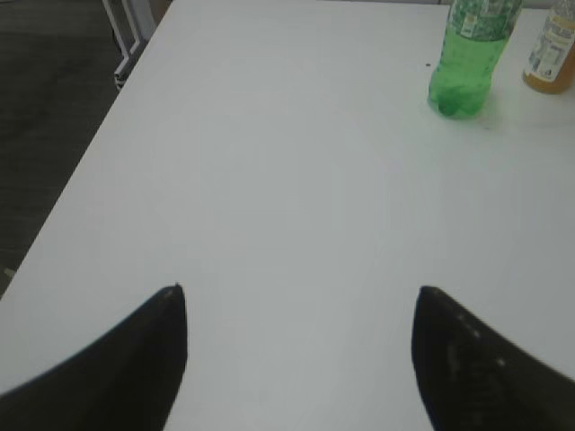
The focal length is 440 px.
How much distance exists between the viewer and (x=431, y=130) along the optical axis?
49.3cm

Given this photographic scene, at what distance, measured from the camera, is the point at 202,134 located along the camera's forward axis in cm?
48.7

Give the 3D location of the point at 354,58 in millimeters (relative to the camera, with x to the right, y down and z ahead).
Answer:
(84, -188, 577)

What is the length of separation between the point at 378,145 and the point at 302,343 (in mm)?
235

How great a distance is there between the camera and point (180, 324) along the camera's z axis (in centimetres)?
11.4

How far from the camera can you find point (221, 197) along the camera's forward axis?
42.9cm

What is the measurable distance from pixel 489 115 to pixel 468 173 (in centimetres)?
10.3

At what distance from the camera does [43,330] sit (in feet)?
1.131

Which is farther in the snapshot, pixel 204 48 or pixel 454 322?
pixel 204 48

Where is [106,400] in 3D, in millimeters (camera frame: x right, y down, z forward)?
(-31, 33, 74)

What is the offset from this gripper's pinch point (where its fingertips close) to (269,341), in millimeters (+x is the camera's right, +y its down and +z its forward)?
(-18, 75, 221)

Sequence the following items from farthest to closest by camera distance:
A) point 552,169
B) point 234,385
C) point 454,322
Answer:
1. point 552,169
2. point 234,385
3. point 454,322

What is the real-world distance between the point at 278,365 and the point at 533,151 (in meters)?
0.353

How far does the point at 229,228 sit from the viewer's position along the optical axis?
0.406 m

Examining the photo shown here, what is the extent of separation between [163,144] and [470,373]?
43.5 centimetres

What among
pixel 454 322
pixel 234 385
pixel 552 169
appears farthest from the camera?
pixel 552 169

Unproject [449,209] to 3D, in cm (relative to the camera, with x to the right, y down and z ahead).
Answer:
(15.1, 0.6, 42.0)

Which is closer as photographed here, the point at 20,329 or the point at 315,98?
the point at 20,329

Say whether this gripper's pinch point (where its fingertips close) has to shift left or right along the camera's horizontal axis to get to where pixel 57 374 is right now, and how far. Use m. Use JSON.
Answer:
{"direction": "left", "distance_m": 0.042}

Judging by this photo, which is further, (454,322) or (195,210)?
(195,210)

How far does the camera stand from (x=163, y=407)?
0.340ft

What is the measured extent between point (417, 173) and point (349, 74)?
0.179 m

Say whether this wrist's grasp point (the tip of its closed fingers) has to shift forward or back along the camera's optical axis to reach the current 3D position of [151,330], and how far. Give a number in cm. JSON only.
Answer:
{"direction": "back", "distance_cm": 2.6}

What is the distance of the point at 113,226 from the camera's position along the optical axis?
1.327 ft

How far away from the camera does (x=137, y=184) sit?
1.432 feet

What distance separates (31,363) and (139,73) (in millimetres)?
354

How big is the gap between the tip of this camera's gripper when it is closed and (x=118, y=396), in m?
0.053
